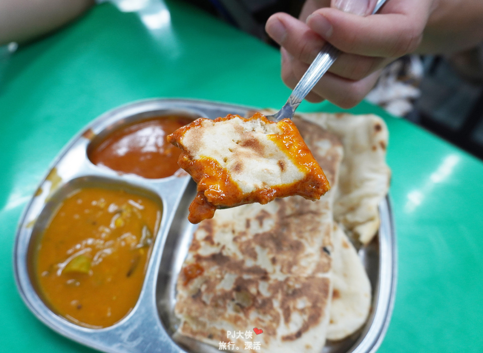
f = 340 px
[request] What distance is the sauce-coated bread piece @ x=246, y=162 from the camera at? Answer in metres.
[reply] Roughly 0.15 metres.
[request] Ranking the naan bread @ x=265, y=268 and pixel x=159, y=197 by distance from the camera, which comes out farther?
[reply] The more distant is pixel x=159, y=197.
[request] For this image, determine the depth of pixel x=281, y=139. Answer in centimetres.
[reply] About 16 centimetres from the camera.
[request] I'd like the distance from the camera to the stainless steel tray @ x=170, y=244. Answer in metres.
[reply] The stainless steel tray @ x=170, y=244 sits about 0.24 metres away.
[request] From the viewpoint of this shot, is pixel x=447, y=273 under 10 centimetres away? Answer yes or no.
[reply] no
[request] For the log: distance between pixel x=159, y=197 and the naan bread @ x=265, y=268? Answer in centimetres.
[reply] Approximately 10 centimetres.
